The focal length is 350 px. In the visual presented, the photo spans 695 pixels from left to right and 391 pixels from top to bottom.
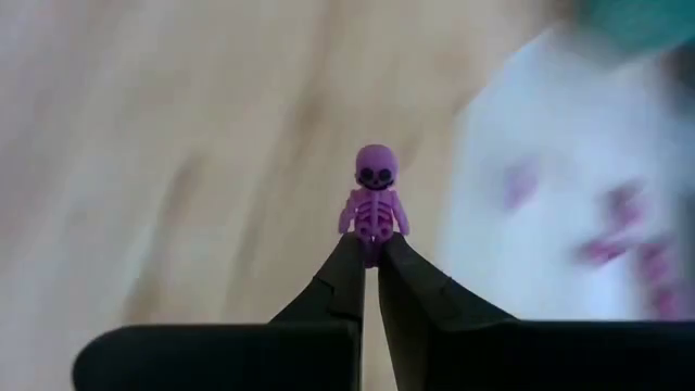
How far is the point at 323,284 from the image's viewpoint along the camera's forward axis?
0.237 ft

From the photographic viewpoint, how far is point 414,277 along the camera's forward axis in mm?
76

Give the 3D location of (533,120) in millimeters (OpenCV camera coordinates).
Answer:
(149, -58, 275)

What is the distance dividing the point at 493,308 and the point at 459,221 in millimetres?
174

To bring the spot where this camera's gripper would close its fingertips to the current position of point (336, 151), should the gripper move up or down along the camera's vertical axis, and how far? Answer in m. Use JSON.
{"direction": "up", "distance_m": 0.044}

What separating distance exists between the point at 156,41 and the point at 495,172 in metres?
0.23

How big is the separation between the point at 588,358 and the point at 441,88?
239mm

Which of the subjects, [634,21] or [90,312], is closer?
[90,312]

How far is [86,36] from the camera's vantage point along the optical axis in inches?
7.14

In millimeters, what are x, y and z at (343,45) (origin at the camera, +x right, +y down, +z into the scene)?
(0, -98, 232)

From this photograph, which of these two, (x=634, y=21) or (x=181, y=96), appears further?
(x=634, y=21)

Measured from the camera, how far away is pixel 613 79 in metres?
0.32

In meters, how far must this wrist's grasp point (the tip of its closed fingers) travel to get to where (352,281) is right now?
0.04

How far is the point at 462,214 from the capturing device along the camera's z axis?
234mm

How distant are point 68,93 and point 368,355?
0.20m

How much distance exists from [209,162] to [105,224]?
0.06m

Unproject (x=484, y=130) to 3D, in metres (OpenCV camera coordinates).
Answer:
(0.103, -0.046, 0.256)

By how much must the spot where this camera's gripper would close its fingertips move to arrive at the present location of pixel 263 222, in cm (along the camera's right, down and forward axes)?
(-5.4, -0.3, 8.2)

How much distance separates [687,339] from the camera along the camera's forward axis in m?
0.04

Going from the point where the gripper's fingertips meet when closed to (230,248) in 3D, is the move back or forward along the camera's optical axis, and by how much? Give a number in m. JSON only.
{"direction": "forward", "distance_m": 0.074}

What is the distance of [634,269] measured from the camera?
274 millimetres

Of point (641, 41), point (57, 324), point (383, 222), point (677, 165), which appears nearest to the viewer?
point (383, 222)

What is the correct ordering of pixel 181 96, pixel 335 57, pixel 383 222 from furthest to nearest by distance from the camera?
pixel 335 57
pixel 181 96
pixel 383 222

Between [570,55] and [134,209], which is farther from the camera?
[570,55]

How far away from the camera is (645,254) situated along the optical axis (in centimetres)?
27.9

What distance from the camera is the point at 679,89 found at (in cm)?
34.8

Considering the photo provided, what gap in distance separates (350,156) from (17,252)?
16.7 centimetres
